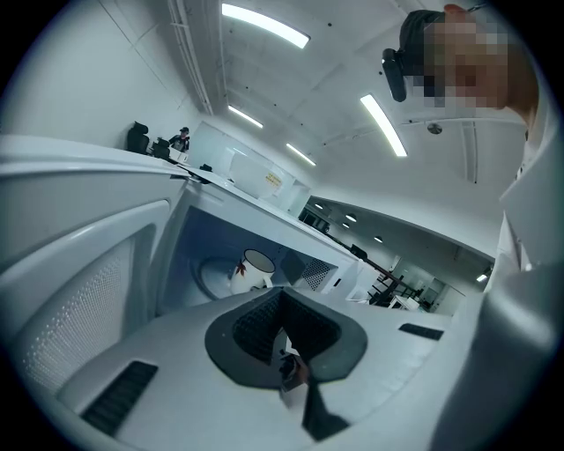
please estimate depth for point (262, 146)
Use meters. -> It's roughly 4.793 m from the lens.
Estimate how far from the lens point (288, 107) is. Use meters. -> Looks like 3.243 m.
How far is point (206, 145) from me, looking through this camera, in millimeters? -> It's roughly 4170 mm from the lens.
